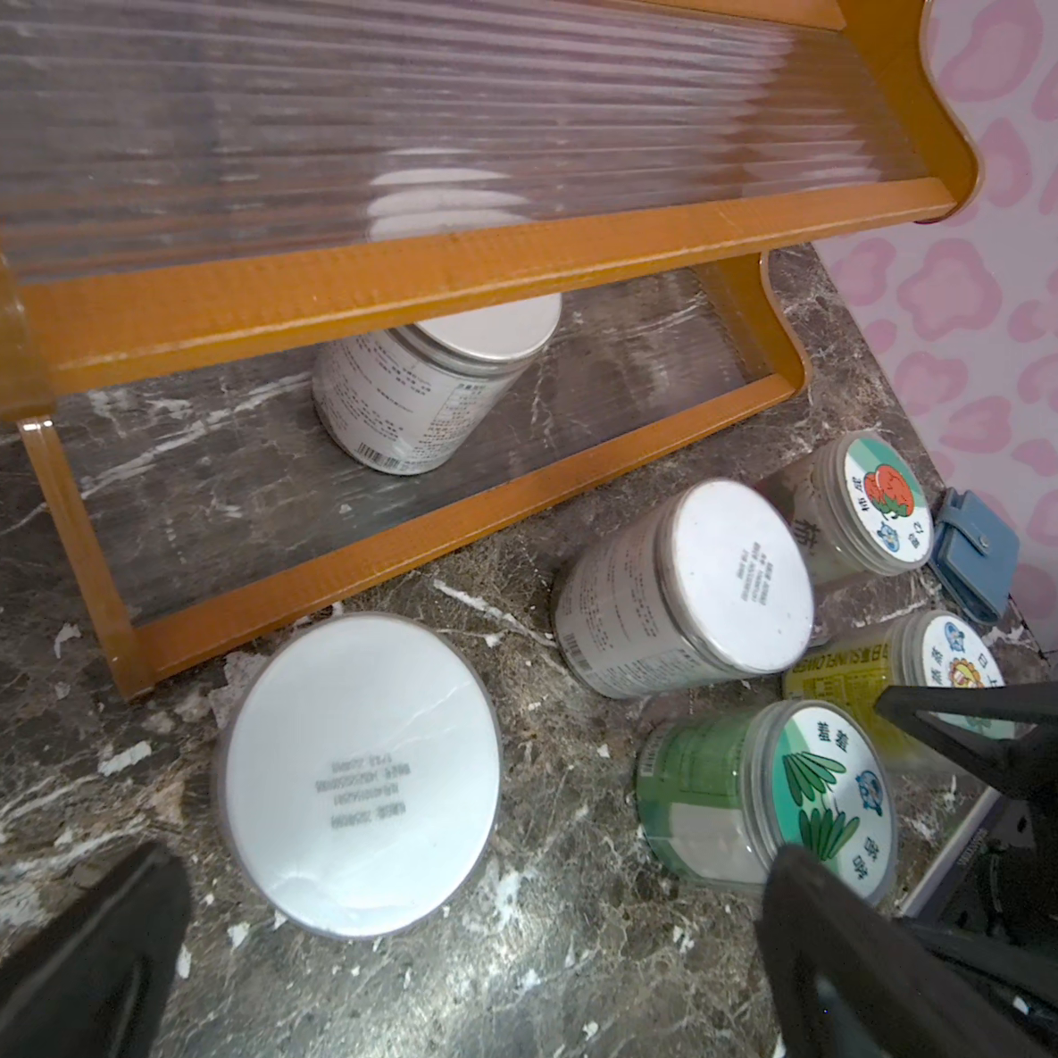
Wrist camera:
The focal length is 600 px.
<question>Tell me how long the white-lidded jar at [681, 604] is, end to end.</question>
<answer>~125 millimeters.</answer>
<question>Let me check the distance from the blue wallet at [973, 560] to the white-lidded jar at [681, 604].</question>
<answer>~434 millimeters.</answer>
<question>Depth of the blue wallet at [973, 560] from the viewer?</question>
<answer>~516 millimeters.</answer>
<question>For my depth test, please say which of the white-lidded jar at [681, 604] and the white-lidded container at [360, 745] is the farther object.</question>
<answer>The white-lidded jar.</answer>
